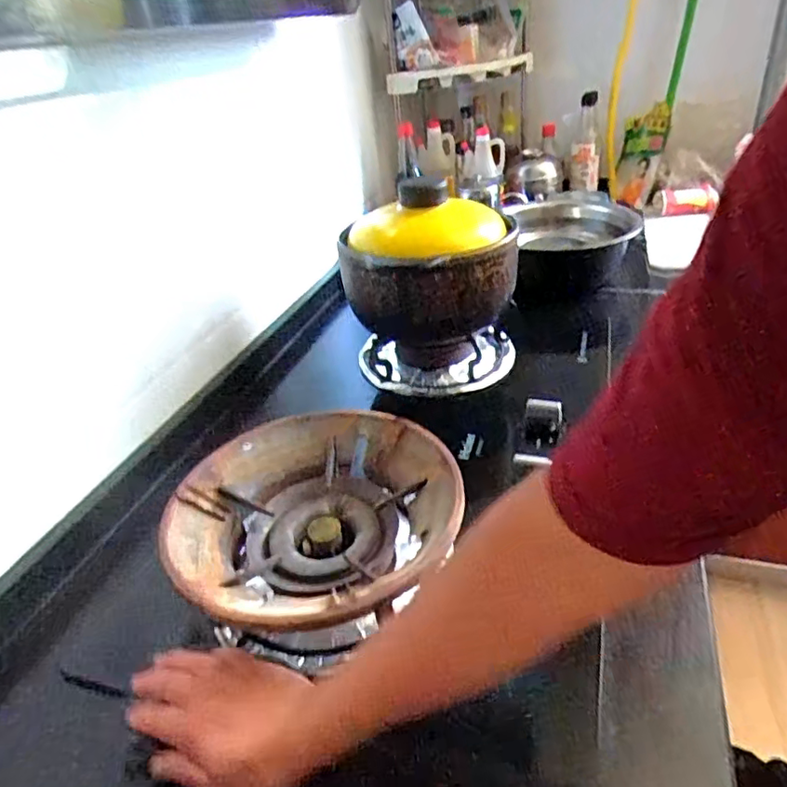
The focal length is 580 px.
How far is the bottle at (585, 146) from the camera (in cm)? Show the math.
Opposite edges: (585, 91), (585, 191)
Actual span ≈ 23.1 cm
Apparent span = 191 − 91 = 100 px
Distance = focal length × actual span ÷ apparent span = 580 × 23.1 ÷ 100 = 134.0 cm
